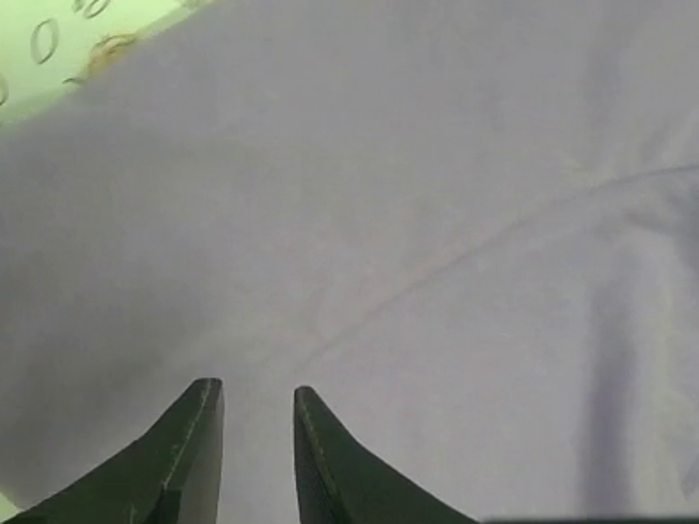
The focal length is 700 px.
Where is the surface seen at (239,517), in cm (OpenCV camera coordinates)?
(-3.4, 8.0, 21.2)

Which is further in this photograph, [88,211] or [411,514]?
[88,211]

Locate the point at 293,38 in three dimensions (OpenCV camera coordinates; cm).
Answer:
(-1.5, -5.6, 18.0)

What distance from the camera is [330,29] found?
0.18 meters

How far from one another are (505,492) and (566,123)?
0.400ft

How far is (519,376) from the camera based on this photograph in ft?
0.76

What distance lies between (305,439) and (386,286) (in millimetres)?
101

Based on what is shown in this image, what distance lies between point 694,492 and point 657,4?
0.566ft

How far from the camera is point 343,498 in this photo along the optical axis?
0.08m

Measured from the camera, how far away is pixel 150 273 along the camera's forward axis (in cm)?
18.3

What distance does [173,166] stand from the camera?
0.18 m

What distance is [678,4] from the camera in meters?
0.21

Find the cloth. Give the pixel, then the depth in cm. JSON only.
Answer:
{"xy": [452, 147], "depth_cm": 20.1}

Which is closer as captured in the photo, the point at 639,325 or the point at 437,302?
the point at 437,302

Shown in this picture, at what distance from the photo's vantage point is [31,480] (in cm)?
17.5

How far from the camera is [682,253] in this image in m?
0.24

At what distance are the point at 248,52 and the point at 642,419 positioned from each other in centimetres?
18.1

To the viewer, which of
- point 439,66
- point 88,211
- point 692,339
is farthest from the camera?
point 692,339
